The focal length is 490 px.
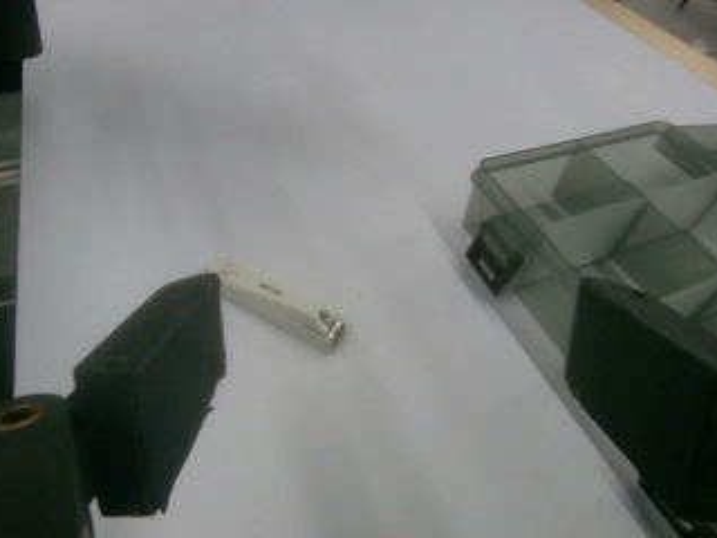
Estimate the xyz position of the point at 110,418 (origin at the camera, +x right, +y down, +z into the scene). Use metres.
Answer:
(-0.033, 0.020, 0.064)

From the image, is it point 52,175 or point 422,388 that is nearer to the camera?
point 422,388

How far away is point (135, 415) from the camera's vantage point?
0.06m

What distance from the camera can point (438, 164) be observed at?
29.6 cm

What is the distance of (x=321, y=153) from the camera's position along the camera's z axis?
29.3 centimetres

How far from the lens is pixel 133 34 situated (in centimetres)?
36.4

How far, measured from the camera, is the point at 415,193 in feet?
0.91

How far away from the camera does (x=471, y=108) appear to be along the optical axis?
1.116 feet

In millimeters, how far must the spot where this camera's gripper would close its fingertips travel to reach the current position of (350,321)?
105

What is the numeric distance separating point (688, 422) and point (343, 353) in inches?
5.76

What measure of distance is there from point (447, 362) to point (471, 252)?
0.06 meters

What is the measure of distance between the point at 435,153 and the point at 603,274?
0.12m

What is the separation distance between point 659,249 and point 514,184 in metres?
0.07

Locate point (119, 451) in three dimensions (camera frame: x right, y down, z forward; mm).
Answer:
(-33, 25, 66)

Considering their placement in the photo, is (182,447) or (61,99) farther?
(61,99)

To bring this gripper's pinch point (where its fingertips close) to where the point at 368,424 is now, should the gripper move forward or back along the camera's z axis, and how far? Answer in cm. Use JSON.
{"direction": "forward", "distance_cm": 7.4}

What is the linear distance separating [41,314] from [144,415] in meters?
0.18

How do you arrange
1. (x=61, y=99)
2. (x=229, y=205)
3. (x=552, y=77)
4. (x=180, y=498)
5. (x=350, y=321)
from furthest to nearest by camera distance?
(x=552, y=77) > (x=61, y=99) > (x=229, y=205) > (x=350, y=321) > (x=180, y=498)

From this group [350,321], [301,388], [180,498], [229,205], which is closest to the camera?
[180,498]

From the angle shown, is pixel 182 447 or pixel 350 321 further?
pixel 350 321

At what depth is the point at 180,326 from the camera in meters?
0.08

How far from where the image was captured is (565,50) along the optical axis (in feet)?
1.35

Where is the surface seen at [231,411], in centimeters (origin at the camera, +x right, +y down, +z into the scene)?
(-4.8, 5.4, 18.5)

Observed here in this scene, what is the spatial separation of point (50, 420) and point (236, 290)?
156mm

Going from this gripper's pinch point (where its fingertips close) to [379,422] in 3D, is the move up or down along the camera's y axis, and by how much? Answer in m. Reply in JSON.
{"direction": "down", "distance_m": 0.052}

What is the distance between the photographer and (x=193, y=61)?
1.137ft

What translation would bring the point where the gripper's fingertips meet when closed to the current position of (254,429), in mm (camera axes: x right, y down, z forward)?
(-46, 53, 68)
